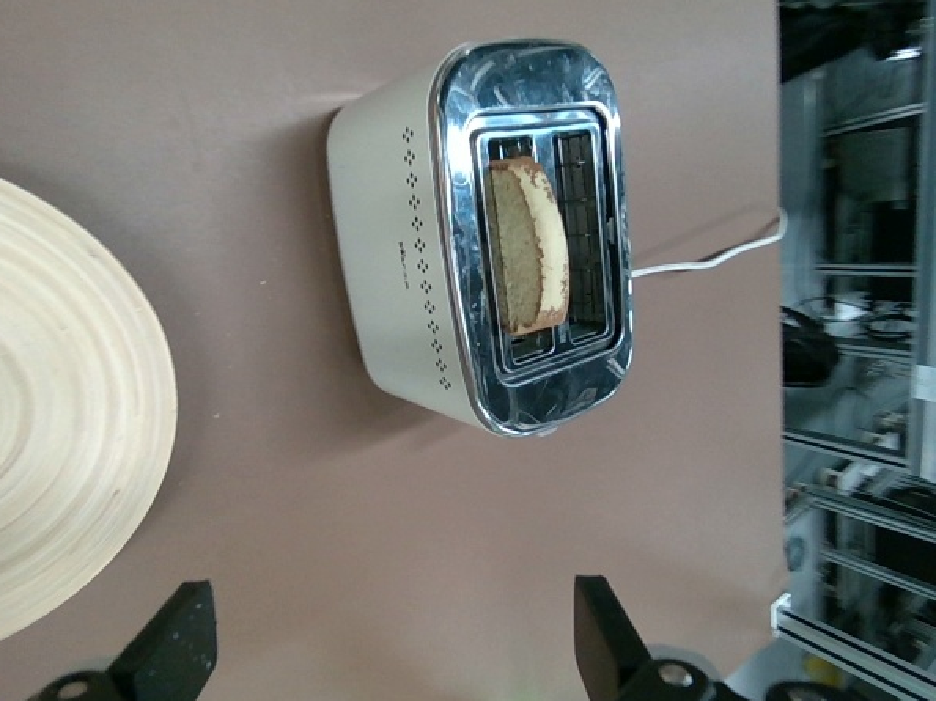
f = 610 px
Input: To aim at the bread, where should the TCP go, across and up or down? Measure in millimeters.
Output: 62 mm to the right / 120 mm up
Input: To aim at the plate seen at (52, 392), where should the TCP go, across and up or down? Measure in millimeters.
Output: 227 mm to the left / 19 mm up
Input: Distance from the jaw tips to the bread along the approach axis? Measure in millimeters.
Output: 193 mm
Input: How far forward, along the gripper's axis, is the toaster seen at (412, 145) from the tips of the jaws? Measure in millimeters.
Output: 217 mm
